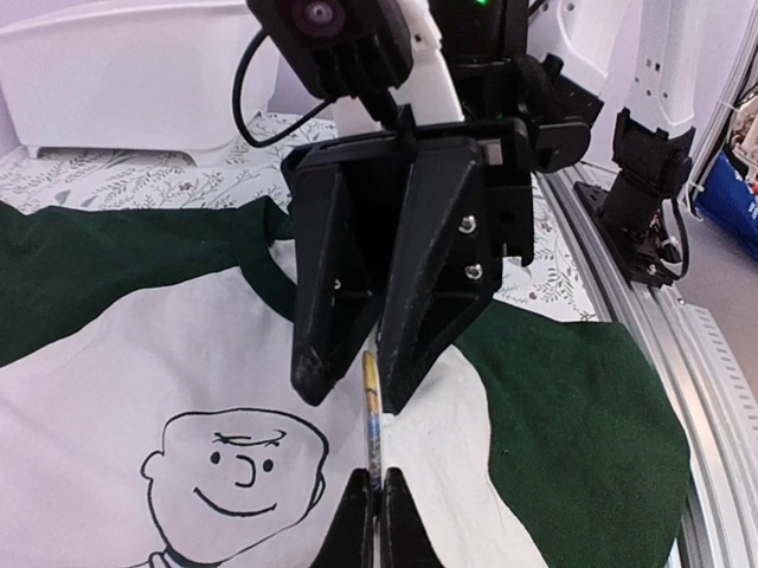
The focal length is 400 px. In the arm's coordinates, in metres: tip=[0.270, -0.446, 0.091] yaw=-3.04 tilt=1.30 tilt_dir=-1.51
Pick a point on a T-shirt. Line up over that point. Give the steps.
T-shirt: pixel (161, 440)
Going straight down, the gripper lands at: (377, 486)
Error right in the image: about -0.095 m
Error up in the image: about 0.040 m
Image right, in the arm's axes = (cos(yaw), sin(yaw)) = (cos(-3.04), sin(-3.04)) = (-0.995, -0.101)
Image up, in the arm's axes = (-sin(yaw), cos(yaw)) = (0.101, -0.995)
Move = error right * image right + error up * image up = -0.095 * (-0.995, -0.101) + 0.040 * (0.101, -0.995) = (0.099, -0.030) m
Target = tip + move = (0.270, -0.446) + (0.099, -0.030) = (0.369, -0.476) m
Distance to move = sqrt(0.099^2 + (-0.030)^2) = 0.103 m
Lined up already (within 0.02 m)? 0.103 >= 0.02, so no
